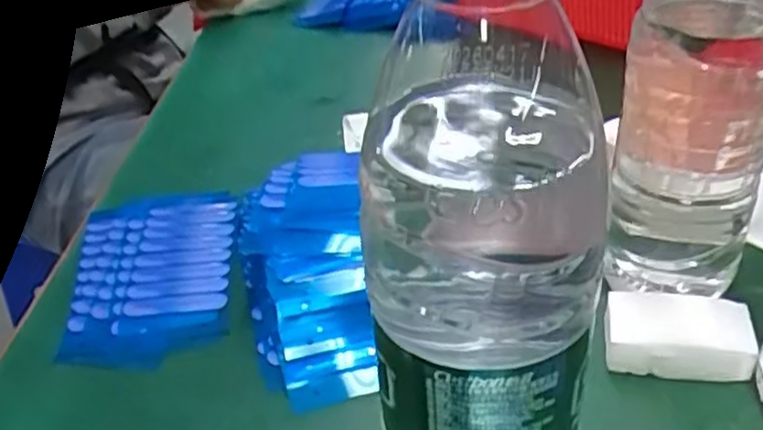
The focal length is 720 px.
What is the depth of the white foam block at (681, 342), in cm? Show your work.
Endpoints: (605, 332), (757, 342)
Actual size ≈ 6.9 cm
Apparent size = sqrt((757 - 605)^2 + (342 - 332)^2) = 152 px
Depth = focal length * actual size / apparent size = 720 * 6.9 / 152 = 32.7 cm
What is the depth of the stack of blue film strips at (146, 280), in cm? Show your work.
Endpoints: (55, 359), (235, 198)
Actual size ≈ 13.4 cm
Apparent size = sqrt((235 - 55)^2 + (359 - 198)^2) = 241 px
Depth = focal length * actual size / apparent size = 720 * 13.4 / 241 = 40.0 cm
